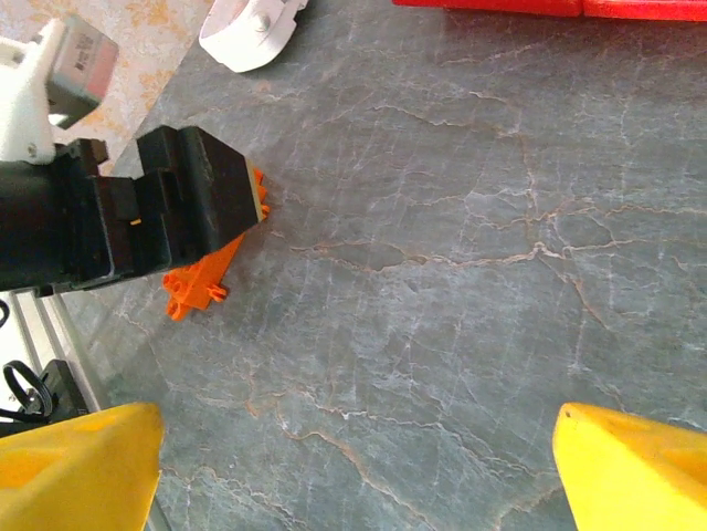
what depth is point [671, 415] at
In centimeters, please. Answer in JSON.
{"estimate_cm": 14.9}
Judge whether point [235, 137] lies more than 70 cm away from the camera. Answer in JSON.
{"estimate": false}
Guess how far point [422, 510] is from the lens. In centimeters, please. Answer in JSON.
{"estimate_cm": 18.2}
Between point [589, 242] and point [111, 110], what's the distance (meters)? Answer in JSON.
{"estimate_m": 0.524}
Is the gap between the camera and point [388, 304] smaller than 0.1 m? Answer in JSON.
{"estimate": false}
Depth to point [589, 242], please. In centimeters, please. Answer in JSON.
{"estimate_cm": 18.3}
